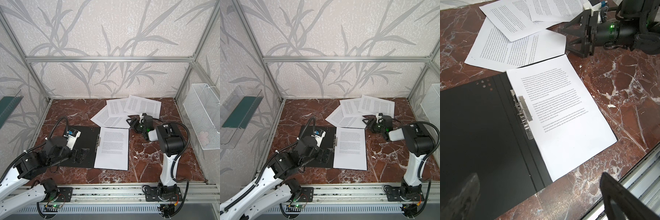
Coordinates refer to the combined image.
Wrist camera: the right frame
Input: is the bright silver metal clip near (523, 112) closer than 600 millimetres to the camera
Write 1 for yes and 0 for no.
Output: 1
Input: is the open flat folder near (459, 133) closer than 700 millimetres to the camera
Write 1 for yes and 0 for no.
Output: 1
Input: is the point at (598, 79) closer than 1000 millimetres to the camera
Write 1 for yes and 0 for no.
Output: 1
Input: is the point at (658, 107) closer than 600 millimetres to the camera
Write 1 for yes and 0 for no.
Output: 1
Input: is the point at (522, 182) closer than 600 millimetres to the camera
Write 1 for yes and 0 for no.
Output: 1
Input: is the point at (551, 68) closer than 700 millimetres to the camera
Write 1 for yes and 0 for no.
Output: 1
